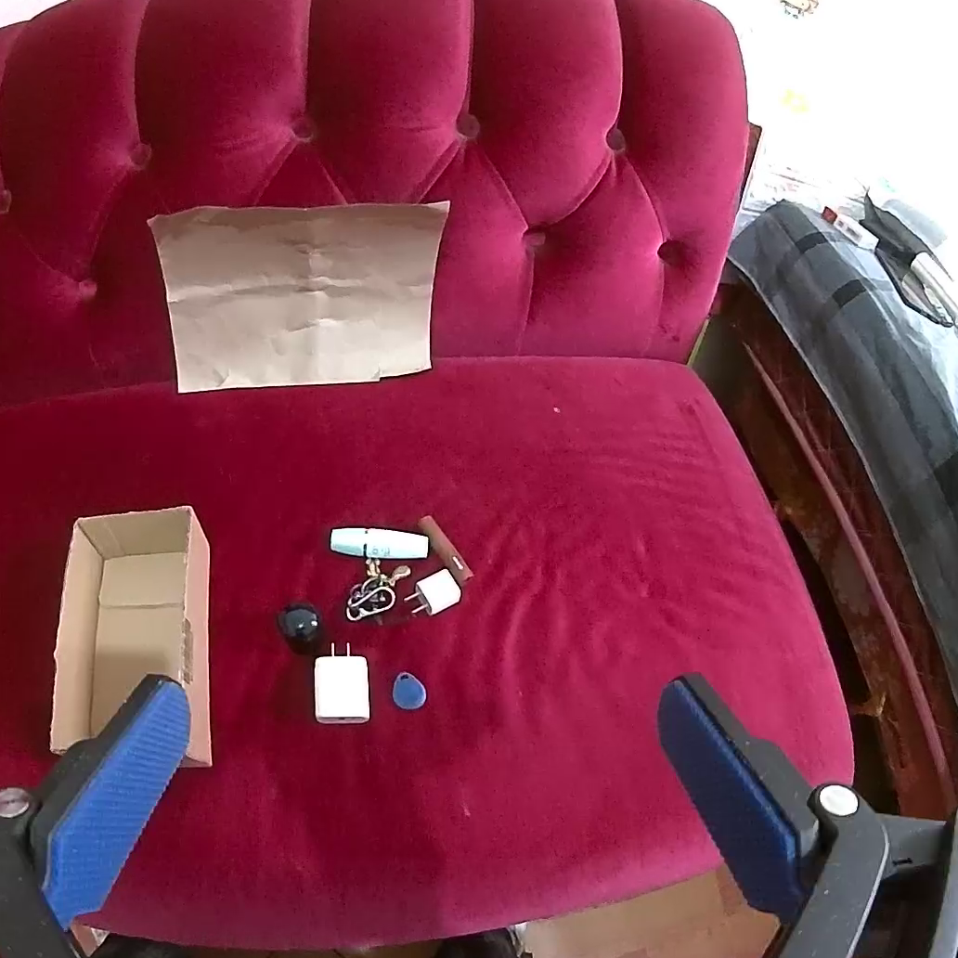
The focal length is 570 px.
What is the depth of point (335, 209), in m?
0.497
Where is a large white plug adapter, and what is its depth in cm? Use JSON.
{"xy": [342, 683], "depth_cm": 44.4}
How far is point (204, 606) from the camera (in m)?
0.473
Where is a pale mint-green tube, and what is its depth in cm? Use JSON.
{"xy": [376, 544], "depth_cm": 51.4}
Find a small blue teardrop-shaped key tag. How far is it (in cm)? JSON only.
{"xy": [408, 690], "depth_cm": 46.3}
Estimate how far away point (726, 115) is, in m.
0.510
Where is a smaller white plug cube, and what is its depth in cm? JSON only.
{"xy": [436, 592], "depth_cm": 49.1}
